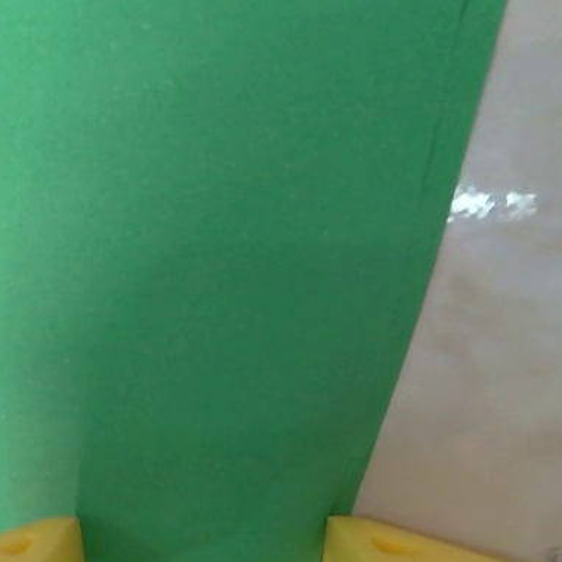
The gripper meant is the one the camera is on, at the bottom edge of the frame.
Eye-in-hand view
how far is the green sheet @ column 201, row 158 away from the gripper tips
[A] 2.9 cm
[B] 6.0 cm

B

